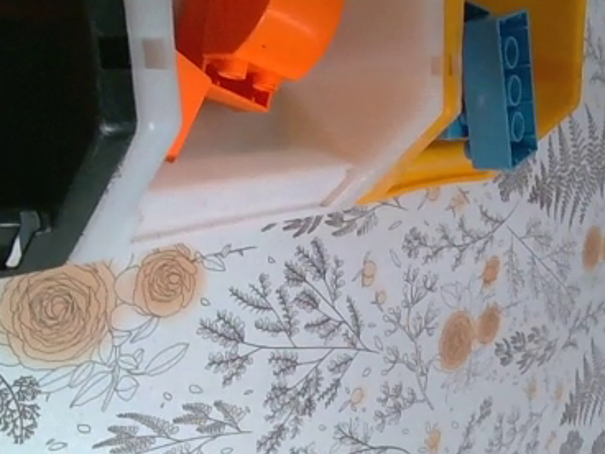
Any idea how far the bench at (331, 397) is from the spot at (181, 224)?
Around 6.3 in
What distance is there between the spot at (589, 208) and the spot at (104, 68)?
Around 18.9 in
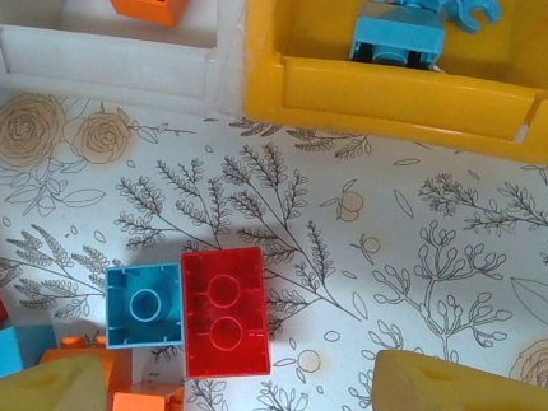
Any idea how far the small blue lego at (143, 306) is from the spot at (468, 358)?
Around 5.1 in
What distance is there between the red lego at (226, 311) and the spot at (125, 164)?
Around 3.4 in
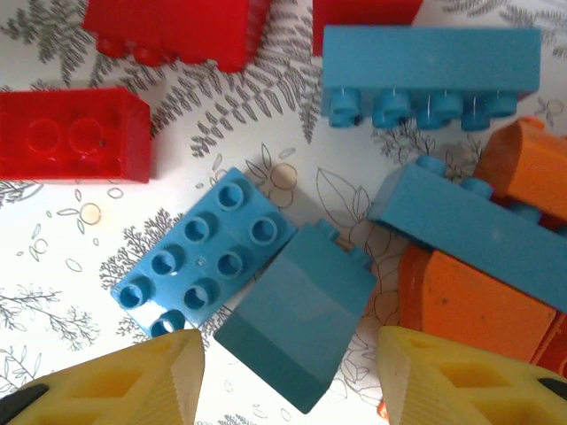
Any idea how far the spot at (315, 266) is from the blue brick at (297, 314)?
Around 0.6 in
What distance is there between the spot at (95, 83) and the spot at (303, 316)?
Around 5.0 in
